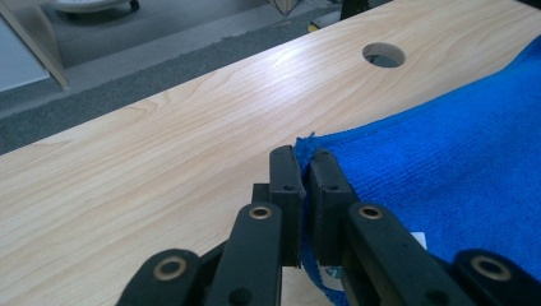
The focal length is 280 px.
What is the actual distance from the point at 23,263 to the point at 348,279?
0.23 metres

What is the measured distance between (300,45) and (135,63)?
1.16m

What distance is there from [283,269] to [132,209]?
0.405 feet

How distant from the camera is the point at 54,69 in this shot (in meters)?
1.12

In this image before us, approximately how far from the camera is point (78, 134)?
257 millimetres

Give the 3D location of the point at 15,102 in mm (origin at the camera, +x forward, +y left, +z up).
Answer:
(1114, 1031, 202)

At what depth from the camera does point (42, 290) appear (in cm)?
17.9

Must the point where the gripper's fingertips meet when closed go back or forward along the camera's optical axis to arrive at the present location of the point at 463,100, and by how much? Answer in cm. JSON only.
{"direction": "forward", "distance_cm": 6.9}

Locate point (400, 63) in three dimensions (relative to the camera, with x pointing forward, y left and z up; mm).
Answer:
(318, -151, 103)

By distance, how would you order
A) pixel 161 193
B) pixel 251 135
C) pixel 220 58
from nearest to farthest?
1. pixel 161 193
2. pixel 251 135
3. pixel 220 58

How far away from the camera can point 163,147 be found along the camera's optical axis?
24.7 centimetres

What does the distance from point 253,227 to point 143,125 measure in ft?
0.76

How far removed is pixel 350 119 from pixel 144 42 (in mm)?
1382

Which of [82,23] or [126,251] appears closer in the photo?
[126,251]

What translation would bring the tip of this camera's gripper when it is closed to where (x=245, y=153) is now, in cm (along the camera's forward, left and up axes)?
(12.9, 3.2, 0.6)

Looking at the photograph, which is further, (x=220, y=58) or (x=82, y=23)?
(x=82, y=23)

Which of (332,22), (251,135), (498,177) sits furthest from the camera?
(332,22)

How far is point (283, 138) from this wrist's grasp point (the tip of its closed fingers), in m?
0.14

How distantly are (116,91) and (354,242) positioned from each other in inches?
51.41

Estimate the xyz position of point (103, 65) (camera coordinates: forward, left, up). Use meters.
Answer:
(1.252, 0.756, 0.396)

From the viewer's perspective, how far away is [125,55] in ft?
4.24

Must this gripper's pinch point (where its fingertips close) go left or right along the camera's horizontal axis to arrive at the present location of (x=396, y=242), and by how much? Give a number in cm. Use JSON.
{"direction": "right", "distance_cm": 1.6}

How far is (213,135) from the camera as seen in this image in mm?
253

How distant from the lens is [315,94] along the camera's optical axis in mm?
283

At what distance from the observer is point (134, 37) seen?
4.506 ft

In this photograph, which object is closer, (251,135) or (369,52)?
(251,135)

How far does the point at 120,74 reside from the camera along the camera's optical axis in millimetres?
1215
